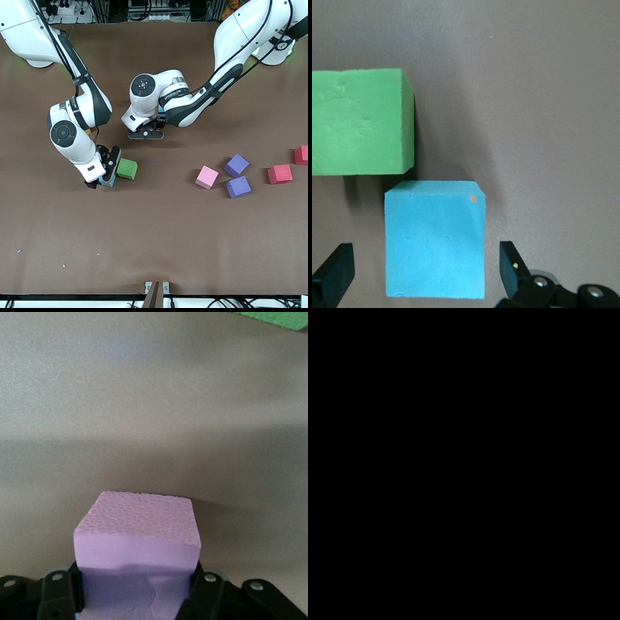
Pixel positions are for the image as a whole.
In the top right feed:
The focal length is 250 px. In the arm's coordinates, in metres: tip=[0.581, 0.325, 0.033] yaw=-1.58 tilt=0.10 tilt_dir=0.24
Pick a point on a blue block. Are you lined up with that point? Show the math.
Blue block: pixel (435, 239)
Where the gripper would land: (427, 245)
Gap right in the image ≈ 0.007 m
Gap up in the image ≈ 0.012 m
Image right, in the arm's axes = (cos(yaw), sin(yaw)) = (cos(-1.58), sin(-1.58)) = (-0.009, -1.000)
Image up, in the arm's axes = (-sin(yaw), cos(yaw)) = (1.000, -0.009)
Move = gap right × image right + gap up × image up = 0.007 × (-0.009, -1.000) + 0.012 × (1.000, -0.009) = (0.012, -0.007) m
Goal = tip + move = (0.581, 0.325) + (0.012, -0.007) = (0.593, 0.318) m
Distance to move = √(0.012² + (-0.007)²) = 0.014 m
Lined up (within 0.02 m)? 0.014 < 0.02, so yes
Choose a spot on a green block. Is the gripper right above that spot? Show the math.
Green block: pixel (357, 121)
Where the gripper would land: (427, 245)
Gap right in the image ≈ -0.037 m
Gap up in the image ≈ 0.080 m
Image right, in the arm's axes = (cos(yaw), sin(yaw)) = (cos(-1.58), sin(-1.58)) = (-0.009, -1.000)
Image up, in the arm's axes = (-sin(yaw), cos(yaw)) = (1.000, -0.009)
Move = gap right × image right + gap up × image up = -0.037 × (-0.009, -1.000) + 0.080 × (1.000, -0.009) = (0.080, 0.036) m
Goal = tip + move = (0.581, 0.325) + (0.080, 0.036) = (0.661, 0.361) m
Distance to move = √(0.080² + 0.036²) = 0.088 m
Lined up (within 0.02 m)? 0.088 ≥ 0.02, so no
